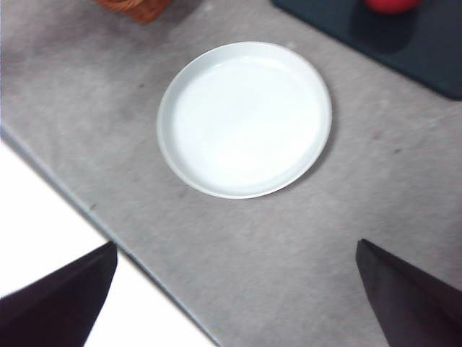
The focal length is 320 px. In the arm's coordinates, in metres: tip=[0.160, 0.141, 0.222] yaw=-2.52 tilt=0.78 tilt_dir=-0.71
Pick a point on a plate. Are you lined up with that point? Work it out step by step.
Plate: pixel (244, 116)
Where the gripper would land if lowered vertically: (282, 282)
Error right in the picture ≈ -0.035 m
Error up in the picture ≈ 0.175 m
Picture right, in the arm's axes = (cos(yaw), sin(yaw)) = (cos(-2.52), sin(-2.52)) = (-0.813, -0.582)
Picture up, in the arm's axes = (-sin(yaw), cos(yaw)) = (0.582, -0.813)
Move = error right × picture right + error up × picture up = -0.035 × (-0.813, -0.582) + 0.175 × (0.582, -0.813) = (0.130, -0.122) m
Target = tip + move = (0.160, 0.141) + (0.130, -0.122) = (0.290, 0.019) m
Length of the move = √(0.130² + (-0.122)²) = 0.178 m
Lined up (within 0.02 m)? 0.178 ≥ 0.02, so no
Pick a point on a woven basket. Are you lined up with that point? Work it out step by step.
Woven basket: pixel (143, 11)
Where the gripper would land if lowered vertically: (282, 282)
Error right in the picture ≈ -0.157 m
Error up in the picture ≈ 0.318 m
Picture right, in the arm's axes = (cos(yaw), sin(yaw)) = (cos(-2.52), sin(-2.52)) = (-0.813, -0.582)
Picture up, in the arm's axes = (-sin(yaw), cos(yaw)) = (0.582, -0.813)
Move = error right × picture right + error up × picture up = -0.157 × (-0.813, -0.582) + 0.318 × (0.582, -0.813) = (0.313, -0.167) m
Target = tip + move = (0.160, 0.141) + (0.313, -0.167) = (0.473, -0.026) m
Length of the move = √(0.313² + (-0.167)²) = 0.355 m
Lined up (within 0.02 m)? 0.355 ≥ 0.02, so no
